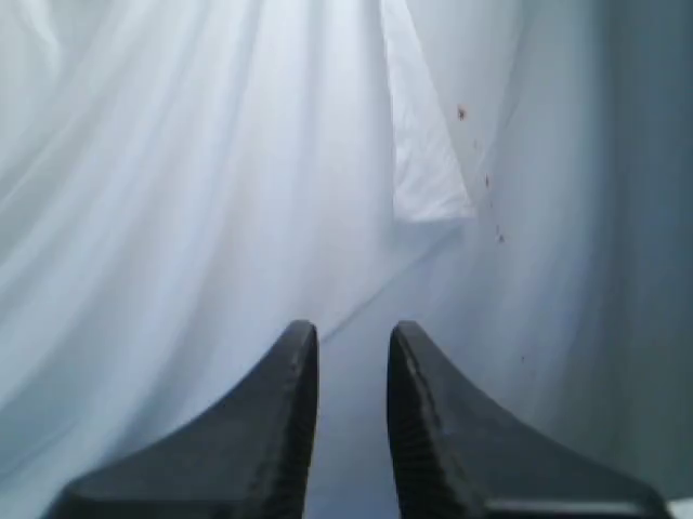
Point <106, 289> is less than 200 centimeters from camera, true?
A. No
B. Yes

B

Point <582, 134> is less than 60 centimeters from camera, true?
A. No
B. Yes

A

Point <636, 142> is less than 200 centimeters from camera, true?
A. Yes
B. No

A

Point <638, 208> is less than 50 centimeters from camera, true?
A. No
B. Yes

A

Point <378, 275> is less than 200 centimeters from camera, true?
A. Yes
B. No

A

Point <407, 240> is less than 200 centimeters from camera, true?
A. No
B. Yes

B

